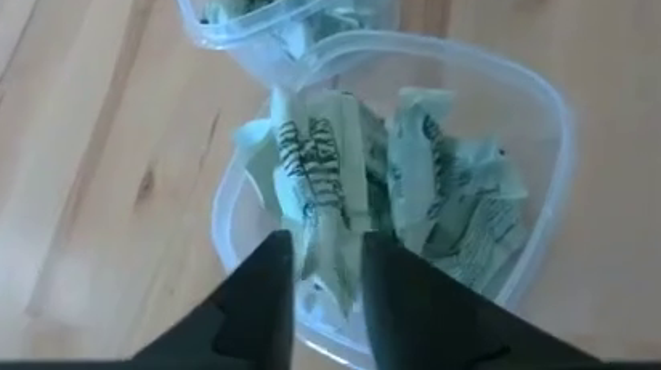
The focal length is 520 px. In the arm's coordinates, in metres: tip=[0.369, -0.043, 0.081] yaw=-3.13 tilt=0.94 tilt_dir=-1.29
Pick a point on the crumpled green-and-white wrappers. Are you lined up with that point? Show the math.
Crumpled green-and-white wrappers: pixel (381, 183)
Where the gripper would land if lowered straight down: (392, 334)
Offset right in the picture ~ 0.009 m, ignoring height (the point only appears left of the landing spot because of the viewpoint)
Offset up in the picture ~ 0.028 m
Picture right, in the arm's axes = (cos(yaw), sin(yaw)) = (cos(-3.13), sin(-3.13)) = (-1.000, -0.012)
Picture up, in the arm's axes = (-sin(yaw), cos(yaw)) = (0.012, -1.000)
Move = offset right * picture right + offset up * picture up = 0.009 * (-1.000, -0.012) + 0.028 * (0.012, -1.000) = (-0.009, -0.028) m
Target = tip + move = (0.369, -0.043) + (-0.009, -0.028) = (0.360, -0.071) m
Distance to move = sqrt((-0.009)**2 + (-0.028)**2) = 0.029 m
Lined up (within 0.02 m)? 0.029 >= 0.02, so no
